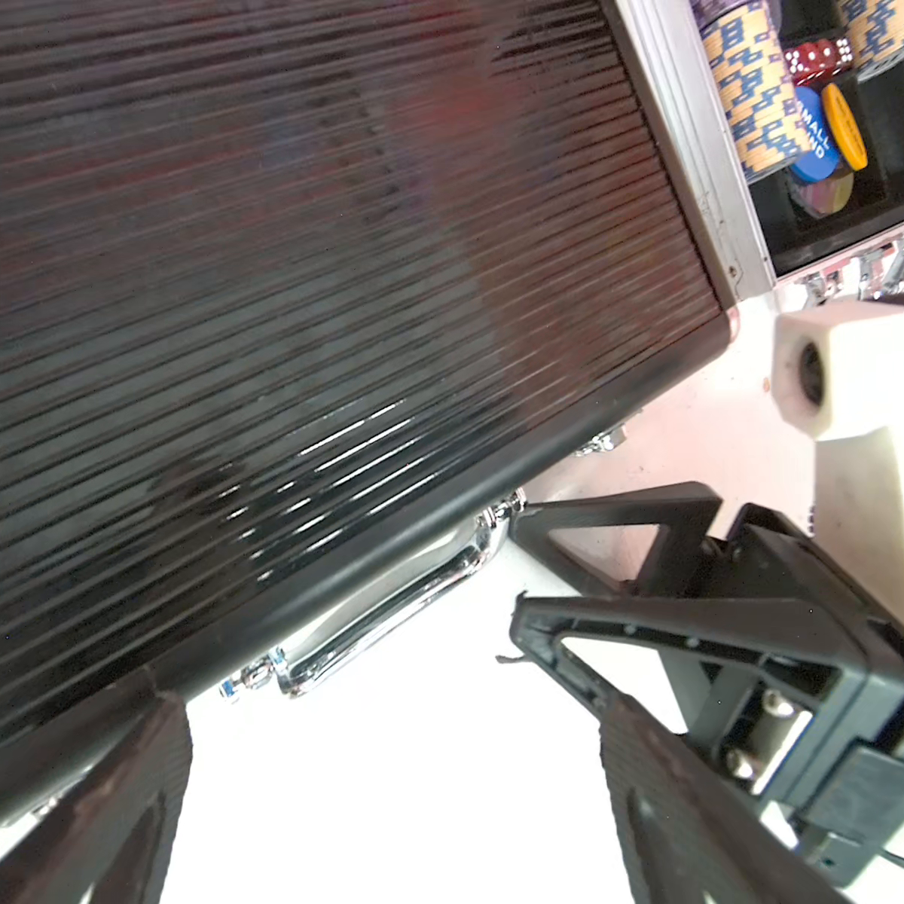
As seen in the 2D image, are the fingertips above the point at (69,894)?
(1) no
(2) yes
(2)

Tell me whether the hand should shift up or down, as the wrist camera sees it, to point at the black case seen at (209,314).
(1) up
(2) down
(1)

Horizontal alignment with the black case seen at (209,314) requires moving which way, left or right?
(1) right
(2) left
(2)

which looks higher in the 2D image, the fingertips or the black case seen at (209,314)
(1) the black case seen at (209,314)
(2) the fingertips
(1)

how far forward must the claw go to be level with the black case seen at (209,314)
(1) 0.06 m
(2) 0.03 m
(1)

